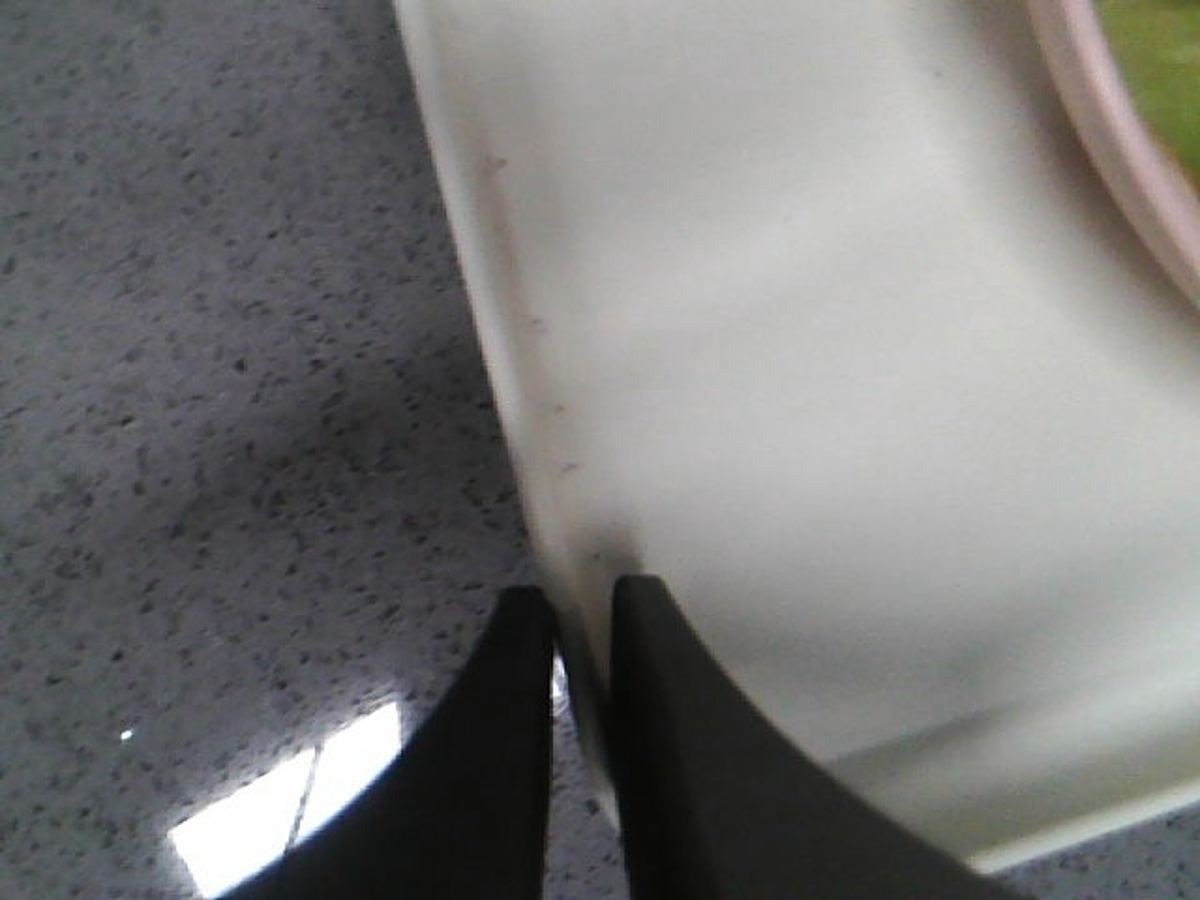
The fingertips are 0.084 m off the counter.
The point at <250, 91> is 0.000 m above the counter.
